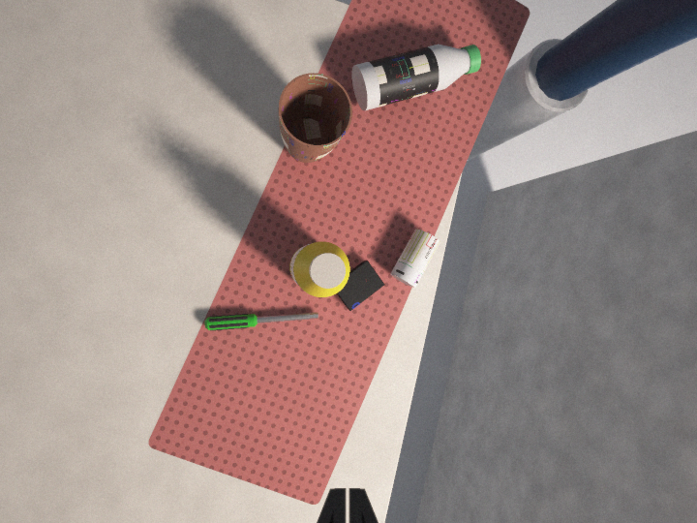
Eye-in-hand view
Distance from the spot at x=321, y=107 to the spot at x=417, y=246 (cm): 18 cm
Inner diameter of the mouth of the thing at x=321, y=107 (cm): 6 cm
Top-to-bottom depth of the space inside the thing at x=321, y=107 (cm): 10 cm
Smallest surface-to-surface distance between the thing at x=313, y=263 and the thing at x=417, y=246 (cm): 6 cm
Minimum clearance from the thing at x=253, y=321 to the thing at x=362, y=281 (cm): 3 cm
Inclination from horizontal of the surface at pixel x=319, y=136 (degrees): 0°
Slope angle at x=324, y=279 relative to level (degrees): 0°
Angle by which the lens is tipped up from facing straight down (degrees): 10°
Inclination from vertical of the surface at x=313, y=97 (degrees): 4°
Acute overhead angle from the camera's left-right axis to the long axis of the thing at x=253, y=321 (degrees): 3°
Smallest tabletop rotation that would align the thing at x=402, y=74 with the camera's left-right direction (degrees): 18°
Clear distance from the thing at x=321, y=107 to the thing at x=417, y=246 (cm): 13 cm
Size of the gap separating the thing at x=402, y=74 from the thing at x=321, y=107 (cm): 4 cm
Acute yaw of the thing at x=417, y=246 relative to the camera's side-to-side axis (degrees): 60°
